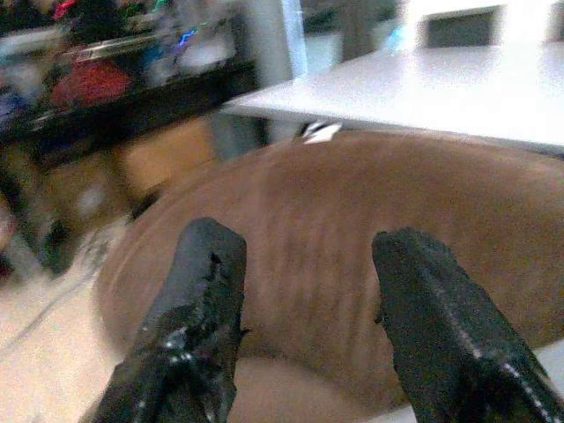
From the camera, how far is the point at 306,168? Report lengths in m. Format: JSON
Answer:
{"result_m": 0.556}
Tell me the distance from the camera to the point at 484,215. Report lengths in m. Format: JSON
Answer:
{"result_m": 0.398}
the depth at the point at 323,254? Report lengths in m. Format: JSON
Answer:
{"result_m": 0.523}
What's the depth to the point at 439,144? Report lengths in m. Format: JSON
Answer:
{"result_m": 0.476}
depth check: the point at 141,218 beyond the point at 333,296? Format: JSON
Answer:
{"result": true}
